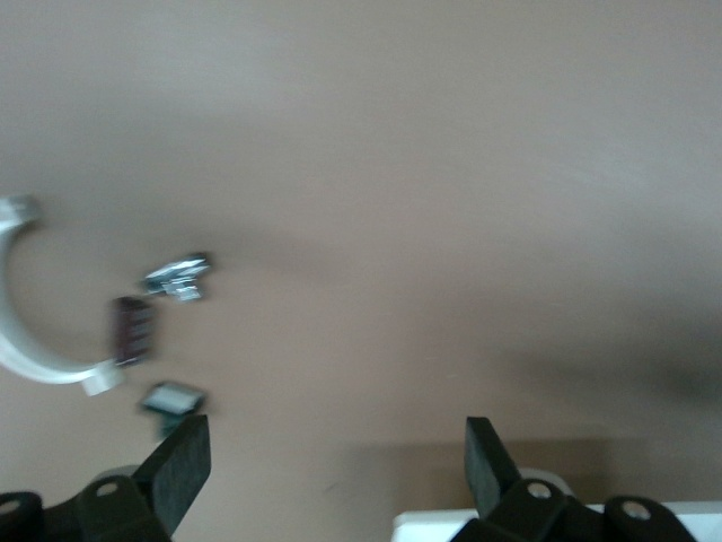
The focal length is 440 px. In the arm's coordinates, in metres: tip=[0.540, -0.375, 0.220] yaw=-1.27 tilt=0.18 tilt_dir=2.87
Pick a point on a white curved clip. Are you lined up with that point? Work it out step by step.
White curved clip: at (24, 356)
Going straight down, the gripper lands at: (378, 284)
Gap right in the picture ≈ -0.351 m
Gap up in the picture ≈ -0.074 m
Picture right, in the arm's axes = (cos(yaw), sin(yaw)) = (cos(-1.27), sin(-1.27)) = (0.296, -0.955)
Picture up, in the arm's axes = (-sin(yaw), cos(yaw)) = (0.955, 0.296)
Move = gap right × picture right + gap up × picture up = -0.351 × (0.296, -0.955) + (-0.074) × (0.955, 0.296) = (-0.175, 0.313) m
Goal = tip + move = (0.540, -0.375) + (-0.175, 0.313) = (0.365, -0.062) m
Distance to move = √((-0.175)² + 0.313²) = 0.359 m
Lined up (within 0.02 m)? 0.359 ≥ 0.02, so no
